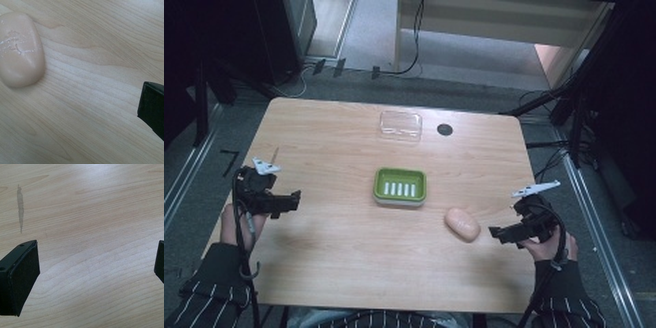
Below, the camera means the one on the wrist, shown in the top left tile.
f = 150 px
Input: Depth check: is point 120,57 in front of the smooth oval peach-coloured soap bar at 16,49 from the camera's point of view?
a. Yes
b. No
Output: b
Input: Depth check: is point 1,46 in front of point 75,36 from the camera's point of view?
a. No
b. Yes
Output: b
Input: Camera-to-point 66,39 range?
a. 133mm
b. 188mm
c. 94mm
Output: b
